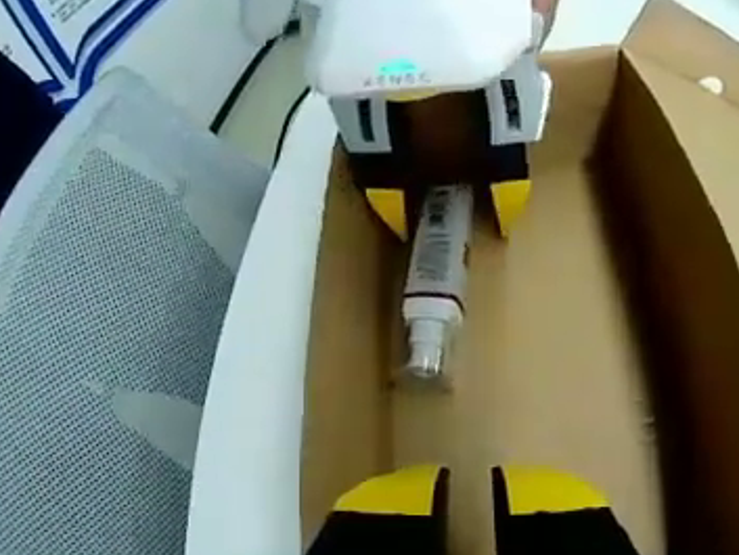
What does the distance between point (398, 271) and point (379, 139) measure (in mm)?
83

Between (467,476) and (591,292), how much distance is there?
0.12 meters

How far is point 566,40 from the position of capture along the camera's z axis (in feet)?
1.10

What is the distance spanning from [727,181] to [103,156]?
1.237 feet

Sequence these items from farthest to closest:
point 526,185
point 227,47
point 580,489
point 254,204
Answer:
point 227,47 > point 254,204 > point 526,185 > point 580,489

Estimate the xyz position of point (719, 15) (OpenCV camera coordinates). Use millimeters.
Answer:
(359, -293, 301)

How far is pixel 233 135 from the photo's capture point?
186.9cm

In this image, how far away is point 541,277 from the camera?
22.6 cm

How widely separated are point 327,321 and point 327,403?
32mm

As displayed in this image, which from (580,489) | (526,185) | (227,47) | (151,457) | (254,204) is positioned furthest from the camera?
(227,47)

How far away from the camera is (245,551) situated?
209 millimetres

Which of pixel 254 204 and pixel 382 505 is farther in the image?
pixel 254 204

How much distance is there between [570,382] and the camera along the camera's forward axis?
0.632 feet

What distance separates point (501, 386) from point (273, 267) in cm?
17.6

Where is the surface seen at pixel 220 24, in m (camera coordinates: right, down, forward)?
(-0.793, -1.206, 1.825)

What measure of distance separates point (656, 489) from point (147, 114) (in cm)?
40.0

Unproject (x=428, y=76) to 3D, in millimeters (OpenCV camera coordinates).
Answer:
(14, -53, 108)

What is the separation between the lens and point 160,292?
30.9 cm

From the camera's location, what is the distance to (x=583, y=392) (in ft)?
0.61

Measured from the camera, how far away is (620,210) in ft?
0.74

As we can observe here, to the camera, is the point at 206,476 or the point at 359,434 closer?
the point at 359,434

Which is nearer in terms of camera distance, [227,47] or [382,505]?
[382,505]

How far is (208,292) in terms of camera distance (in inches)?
13.30
